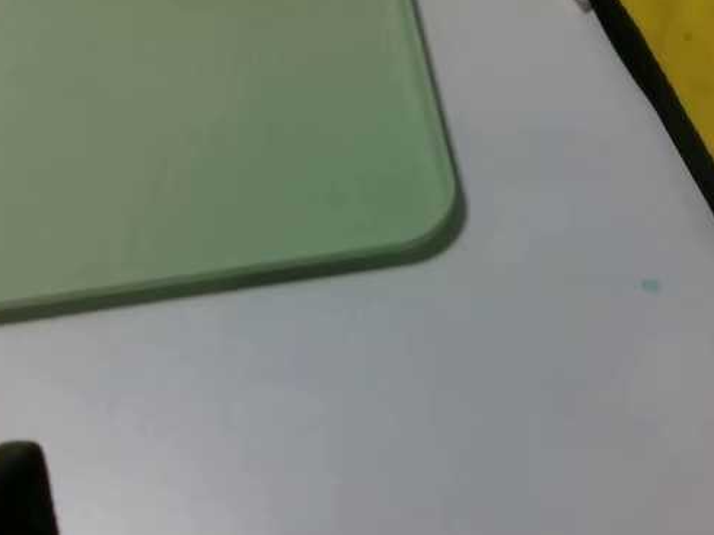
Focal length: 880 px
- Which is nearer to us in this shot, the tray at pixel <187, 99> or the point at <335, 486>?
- The point at <335, 486> is closest.
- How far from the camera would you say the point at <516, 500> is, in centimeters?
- Estimated at 31.8 centimeters.
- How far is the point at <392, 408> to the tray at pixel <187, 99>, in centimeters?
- approx 18.2 centimeters
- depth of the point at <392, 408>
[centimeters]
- 34.0 centimeters or so.
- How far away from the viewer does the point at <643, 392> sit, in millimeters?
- About 340 millimeters.
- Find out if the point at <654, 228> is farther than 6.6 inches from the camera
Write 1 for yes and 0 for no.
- 1
